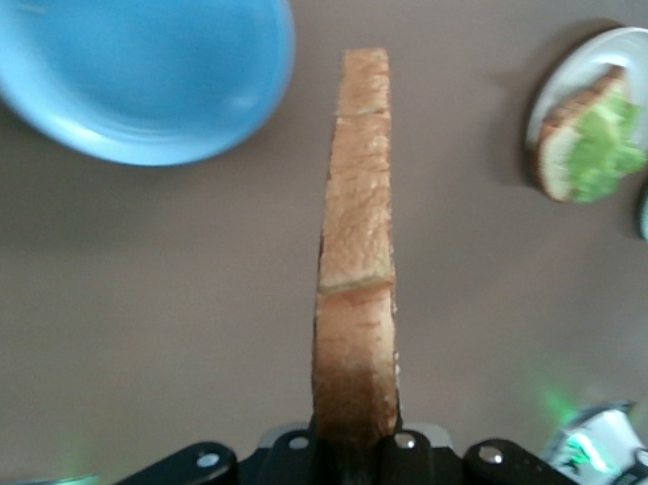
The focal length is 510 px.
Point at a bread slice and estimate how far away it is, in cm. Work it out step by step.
Position in the image: (557, 135)
Edges: (541, 188), (613, 64)
Size in the image = sqrt((613 - 541)**2 + (188 - 64)**2) = 143 px
True size ~ 15.7 cm
Depth = focal length * true size / size in the image = 510 * 15.7 / 143 = 56.0 cm
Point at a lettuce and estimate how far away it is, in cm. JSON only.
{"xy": [605, 155], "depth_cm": 55.8}
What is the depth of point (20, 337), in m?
0.47
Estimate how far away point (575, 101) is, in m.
0.55
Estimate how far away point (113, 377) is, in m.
0.54
